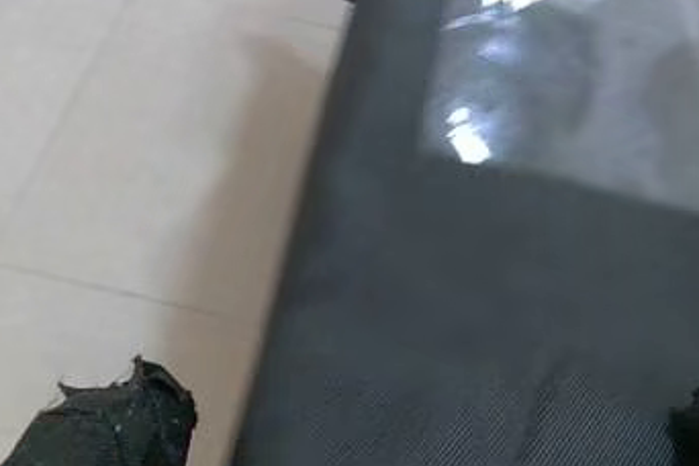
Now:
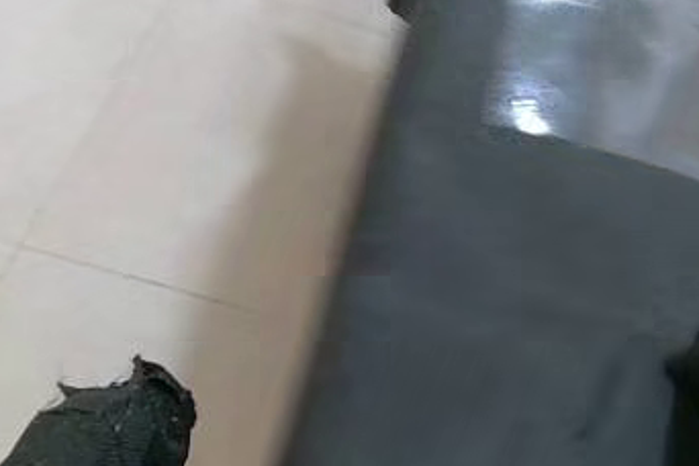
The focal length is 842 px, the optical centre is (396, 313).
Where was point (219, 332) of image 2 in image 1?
[192, 338]
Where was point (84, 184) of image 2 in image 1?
[49, 197]
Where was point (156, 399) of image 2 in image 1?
on the gripper
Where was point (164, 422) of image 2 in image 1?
on the gripper
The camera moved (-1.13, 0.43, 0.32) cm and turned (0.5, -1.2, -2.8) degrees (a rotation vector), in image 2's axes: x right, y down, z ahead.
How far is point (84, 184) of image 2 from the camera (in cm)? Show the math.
In image 1: (49, 197)
Lens distortion: small
With the camera's turn undone = (49, 197) rotated by (-0.5, 1.2, 2.8) degrees = (76, 189)
Disparity in x = 76 - 84 = -8 px, too small to triangulate
Depth ~ 91.6 cm
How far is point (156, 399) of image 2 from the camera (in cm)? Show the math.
In image 1: it moves with the camera, so can't triangulate
Depth ~ 9.3 cm
